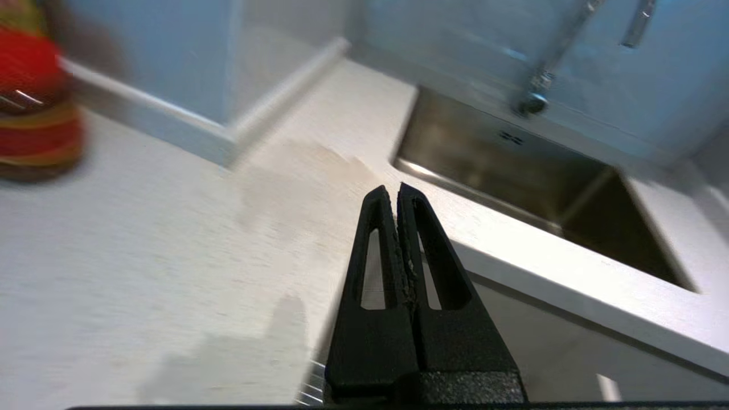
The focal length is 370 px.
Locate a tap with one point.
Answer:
(540,86)

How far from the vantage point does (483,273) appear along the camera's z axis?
0.431m
